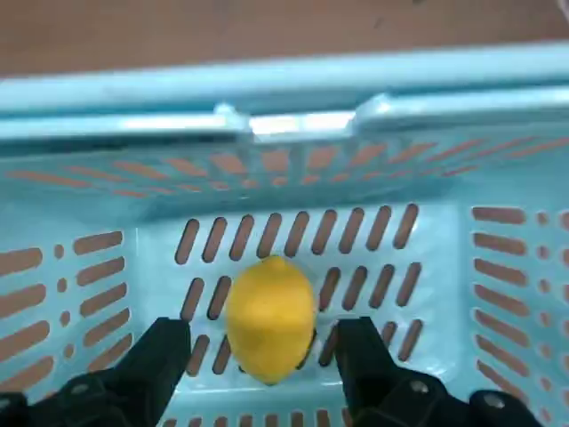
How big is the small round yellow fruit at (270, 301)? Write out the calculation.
Real size ~ 8.8 cm
Edge pixels: (270, 256), (270, 384)
Size in pixels = 384 - 256 = 128 px
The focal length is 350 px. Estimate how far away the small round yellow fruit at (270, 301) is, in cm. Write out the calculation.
Depth = focal length * real size / size in pixels = 350 * 8.8 / 128 = 24.1 cm
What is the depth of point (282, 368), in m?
0.230
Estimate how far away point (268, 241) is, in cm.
27.5
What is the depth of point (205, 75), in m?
0.093
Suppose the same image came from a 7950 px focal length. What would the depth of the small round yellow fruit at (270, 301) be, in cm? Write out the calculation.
Depth = focal length * real size / size in pixels = 7950 * 8.8 / 128 = 546.6 cm
